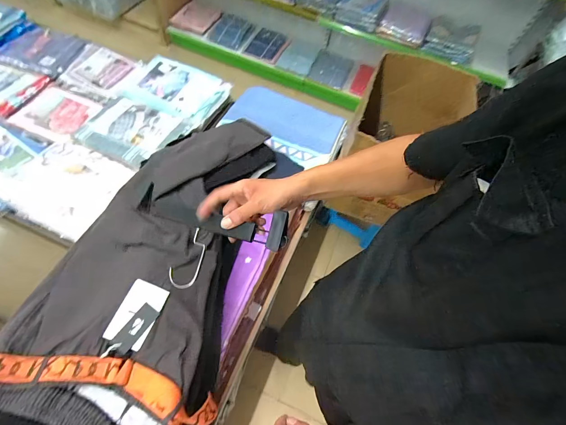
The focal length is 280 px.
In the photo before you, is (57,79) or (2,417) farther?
(57,79)

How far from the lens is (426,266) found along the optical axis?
284 millimetres

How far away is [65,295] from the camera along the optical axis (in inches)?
21.85

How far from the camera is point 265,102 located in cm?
121.8

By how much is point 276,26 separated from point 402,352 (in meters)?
2.530

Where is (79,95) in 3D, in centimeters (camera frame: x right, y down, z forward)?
(-95.4, -54.8, 130.1)

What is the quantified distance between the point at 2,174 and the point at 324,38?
235.6cm

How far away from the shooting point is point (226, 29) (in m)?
2.430

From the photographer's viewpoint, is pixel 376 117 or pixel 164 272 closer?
pixel 164 272

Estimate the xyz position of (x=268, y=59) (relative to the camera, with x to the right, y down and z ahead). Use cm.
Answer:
(-11.5, -123.8, 225.0)

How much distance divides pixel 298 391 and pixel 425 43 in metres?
2.144

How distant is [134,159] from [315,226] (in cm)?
95.0

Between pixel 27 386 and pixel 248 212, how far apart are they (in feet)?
1.638

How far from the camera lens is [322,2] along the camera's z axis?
176.9 cm

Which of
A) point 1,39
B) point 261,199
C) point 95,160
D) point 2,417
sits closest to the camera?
point 261,199

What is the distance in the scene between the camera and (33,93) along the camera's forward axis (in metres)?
1.316

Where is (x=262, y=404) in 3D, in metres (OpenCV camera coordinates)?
(-0.093, 0.857, 1.236)

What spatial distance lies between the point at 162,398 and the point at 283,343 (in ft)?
2.919

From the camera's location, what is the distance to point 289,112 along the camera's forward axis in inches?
48.24

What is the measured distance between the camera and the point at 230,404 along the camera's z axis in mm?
1037

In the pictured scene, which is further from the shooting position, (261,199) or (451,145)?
(261,199)

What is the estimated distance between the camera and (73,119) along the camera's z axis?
1.259 metres

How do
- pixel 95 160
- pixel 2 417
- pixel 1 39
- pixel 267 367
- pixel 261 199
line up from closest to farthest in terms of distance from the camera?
pixel 261 199, pixel 2 417, pixel 95 160, pixel 267 367, pixel 1 39
